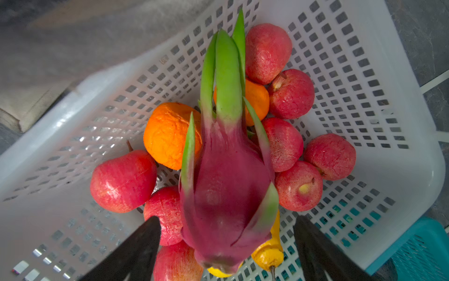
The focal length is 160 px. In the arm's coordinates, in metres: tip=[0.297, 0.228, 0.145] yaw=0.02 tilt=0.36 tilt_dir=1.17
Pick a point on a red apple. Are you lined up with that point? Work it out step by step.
Red apple: pixel (290, 90)
Where the gripper would land: (223, 219)
Error right in the image ≈ 0.083 m
Error up in the image ≈ 0.084 m
Image right, in the arm's axes = (cos(yaw), sin(yaw)) = (cos(0.02), sin(0.02)) = (1.000, 0.020)
Image up, in the arm's axes = (-sin(yaw), cos(yaw)) = (-0.020, 1.000)
Move = error right × image right + error up × image up = 0.083 × (1.000, 0.020) + 0.084 × (-0.020, 1.000) = (0.081, 0.086) m
New position = tip + move = (0.297, 0.228) + (0.081, 0.086) = (0.378, 0.314) m
Length of the move = √(0.081² + 0.086²) = 0.118 m
Lined up (within 0.02 m)? 0.118 ≥ 0.02, so no
